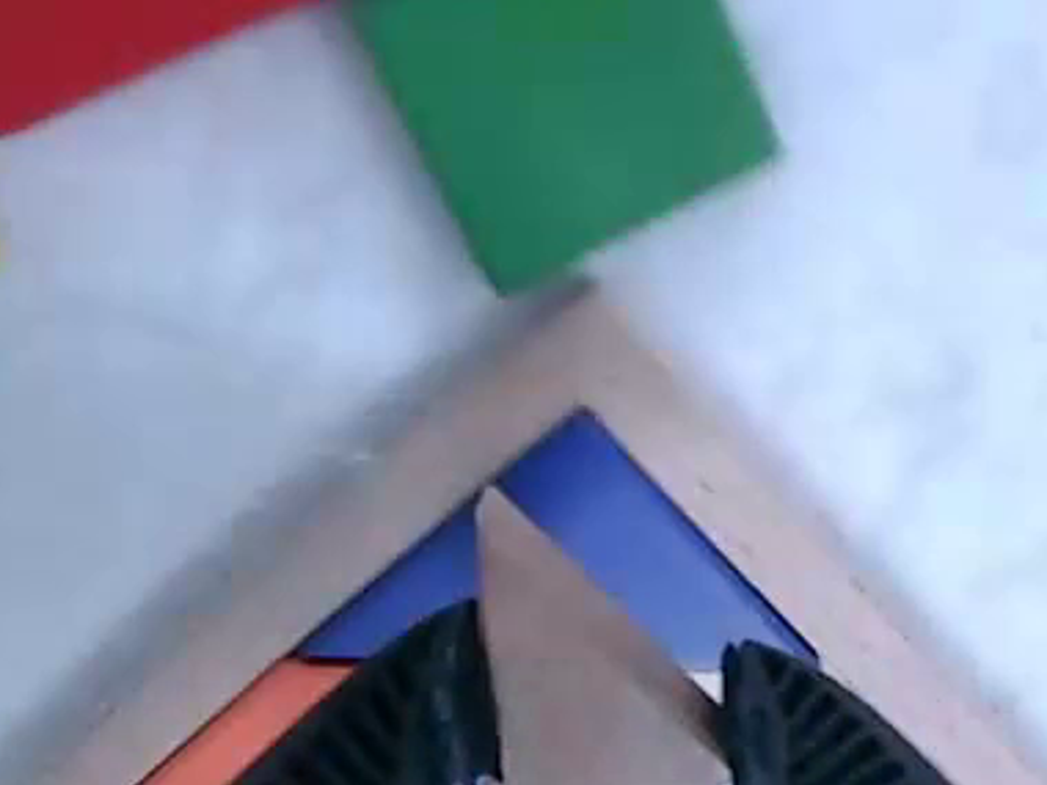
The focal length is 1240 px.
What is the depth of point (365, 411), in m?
0.148
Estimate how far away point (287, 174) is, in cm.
13.8
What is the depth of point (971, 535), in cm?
15.7
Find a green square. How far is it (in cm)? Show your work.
Pixel: (563, 70)
Opposite edges: (423, 150), (716, 3)
Size in the image = √((716 - 423)² + (150 - 3)²) = 328 px
True size ≈ 3.4 cm
Distance from the camera = focal length × true size / size in the image = 1240 × 3.4 / 328 = 12.9 cm
